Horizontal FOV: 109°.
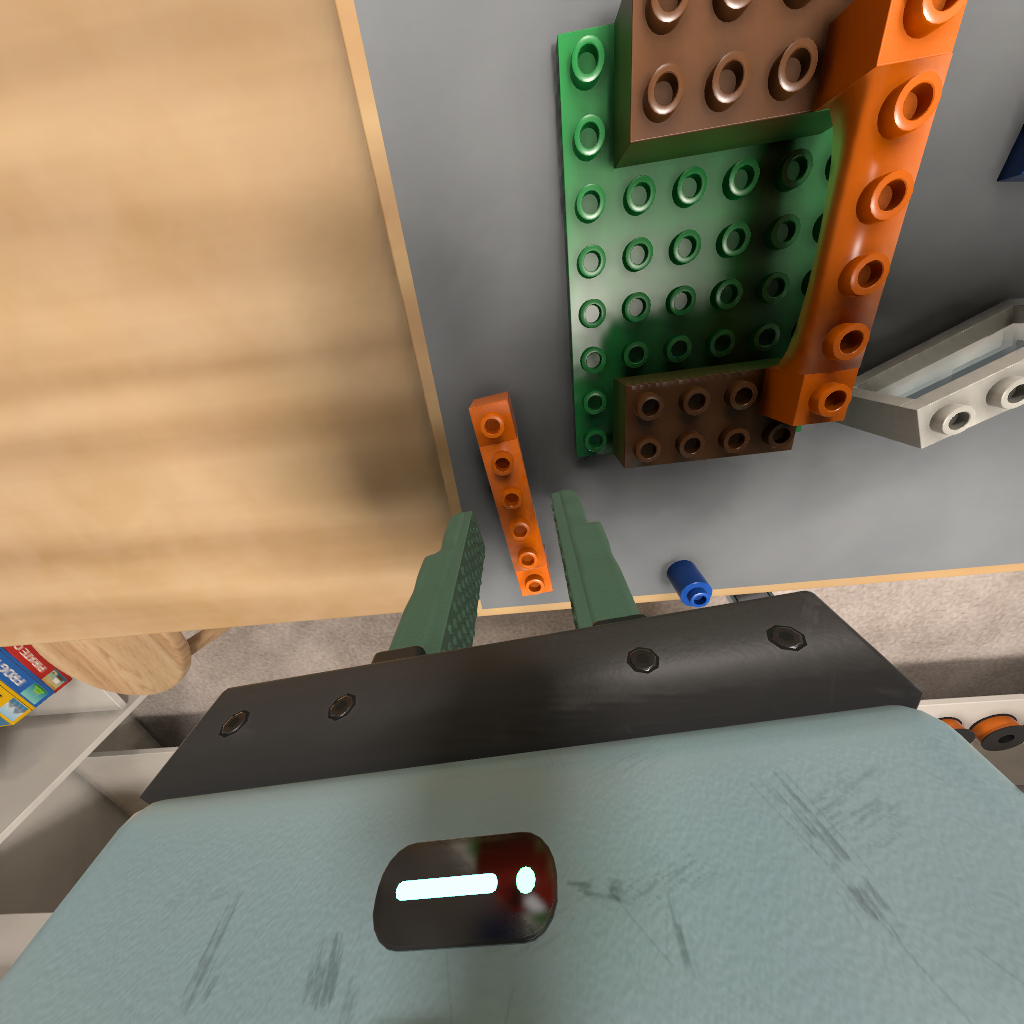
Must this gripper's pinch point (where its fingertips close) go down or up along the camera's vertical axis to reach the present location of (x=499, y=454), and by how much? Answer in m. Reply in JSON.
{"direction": "up", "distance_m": 0.027}

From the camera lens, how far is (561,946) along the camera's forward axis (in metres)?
0.032

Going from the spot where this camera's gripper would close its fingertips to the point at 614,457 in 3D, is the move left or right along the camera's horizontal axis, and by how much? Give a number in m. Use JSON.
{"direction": "right", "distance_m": 0.046}

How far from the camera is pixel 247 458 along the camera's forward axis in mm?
180

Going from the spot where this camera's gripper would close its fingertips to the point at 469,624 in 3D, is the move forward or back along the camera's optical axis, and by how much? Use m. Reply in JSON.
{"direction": "back", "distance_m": 0.043}

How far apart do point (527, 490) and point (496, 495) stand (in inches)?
0.54

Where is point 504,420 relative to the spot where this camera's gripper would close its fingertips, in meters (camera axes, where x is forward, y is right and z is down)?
(-0.011, -0.005, -0.040)

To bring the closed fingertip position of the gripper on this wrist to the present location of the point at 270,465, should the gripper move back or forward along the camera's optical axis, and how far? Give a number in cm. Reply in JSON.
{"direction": "forward", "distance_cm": 2.9}

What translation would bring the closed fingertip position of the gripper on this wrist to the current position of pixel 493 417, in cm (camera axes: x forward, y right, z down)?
(-1.6, -0.9, -4.0)

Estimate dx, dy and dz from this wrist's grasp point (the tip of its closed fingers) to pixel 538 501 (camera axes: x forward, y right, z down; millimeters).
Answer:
(26, 11, -9)

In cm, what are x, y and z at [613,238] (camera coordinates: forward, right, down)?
(12.5, 3.5, -9.5)

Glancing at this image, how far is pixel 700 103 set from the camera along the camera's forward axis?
0.315ft

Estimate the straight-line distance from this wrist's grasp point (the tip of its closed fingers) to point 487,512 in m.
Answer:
0.033

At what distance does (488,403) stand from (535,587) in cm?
9.1

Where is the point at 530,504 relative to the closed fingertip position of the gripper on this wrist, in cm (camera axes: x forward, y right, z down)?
(0.6, 0.6, -0.7)

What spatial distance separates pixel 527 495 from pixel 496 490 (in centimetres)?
1.4

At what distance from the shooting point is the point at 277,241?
0.139m

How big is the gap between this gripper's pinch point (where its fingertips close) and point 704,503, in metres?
0.097

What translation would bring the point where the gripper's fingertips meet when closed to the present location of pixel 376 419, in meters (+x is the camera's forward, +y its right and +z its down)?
(0.018, -0.066, -0.048)

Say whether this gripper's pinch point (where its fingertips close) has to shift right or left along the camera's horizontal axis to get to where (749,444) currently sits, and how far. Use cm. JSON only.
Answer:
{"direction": "right", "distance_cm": 8.9}
